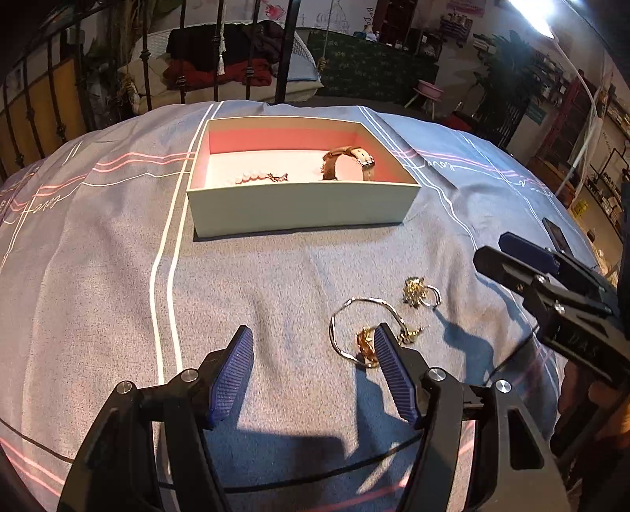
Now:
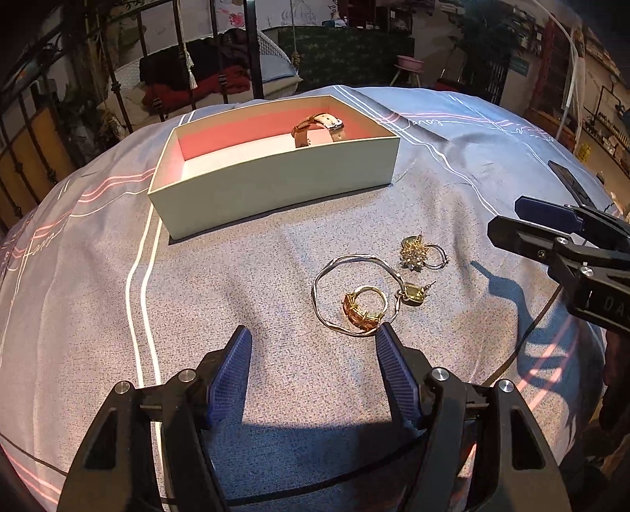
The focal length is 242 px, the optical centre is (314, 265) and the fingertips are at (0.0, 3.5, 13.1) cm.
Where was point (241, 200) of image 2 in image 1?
[273, 216]
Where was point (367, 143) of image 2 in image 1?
[392, 187]
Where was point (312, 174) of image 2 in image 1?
[338, 206]
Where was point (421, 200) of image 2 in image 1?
[426, 244]
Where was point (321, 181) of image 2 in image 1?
[344, 213]
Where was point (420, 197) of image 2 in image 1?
[425, 242]
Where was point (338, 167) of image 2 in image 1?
[362, 203]
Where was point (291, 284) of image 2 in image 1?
[313, 304]
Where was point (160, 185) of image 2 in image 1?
[194, 182]
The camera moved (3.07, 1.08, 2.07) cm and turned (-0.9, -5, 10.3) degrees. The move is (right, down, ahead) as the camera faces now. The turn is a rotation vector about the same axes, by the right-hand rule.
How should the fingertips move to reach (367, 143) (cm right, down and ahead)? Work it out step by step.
In image 1: (392, 187)
Lens distortion: noticeable, but triangulation still works here
Corrected for the turn = (392, 187) rotated by (0.9, 5, -10.3) degrees = (400, 165)
Parallax in x = 400 - 367 = 33 px
Pixels from centre = 400 - 314 = 86 px
Depth = (focal length * move right - pixels from centre * move ahead) / parallax = (242 * 3.07 - 86 * 2.07) / 33 = (742.94 - 178.02) / 33 = 564.92 / 33 = 17.1 cm
Right of the camera: about 4.2 cm
Down from the camera: about -9.7 cm
From the fingertips = (right, down, depth) - fingertips = (4.2, -9.7, 17.1) - (0.0, 3.5, 13.1) = (4.2, -13.2, 4.0) cm
Would closing now pinch that exact spot? no
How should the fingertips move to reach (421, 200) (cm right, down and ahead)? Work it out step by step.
In image 1: (426, 244)
Lens distortion: small
Corrected for the turn = (426, 244) rotated by (0.9, 5, -10.3) degrees = (447, 217)
Parallax in x = 447 - 421 = 26 px
Pixels from centre = 447 - 314 = 133 px
Depth = (focal length * move right - pixels from centre * move ahead) / parallax = (242 * 3.07 - 133 * 2.07) / 26 = (742.94 - 275.31) / 26 = 467.63 / 26 = 18.0 cm
Right of the camera: about 8.8 cm
Down from the camera: about -5.4 cm
From the fingertips = (right, down, depth) - fingertips = (8.8, -5.4, 18.0) - (0.0, 3.5, 13.1) = (8.8, -8.9, 4.9) cm
Would closing now pinch that exact spot? no
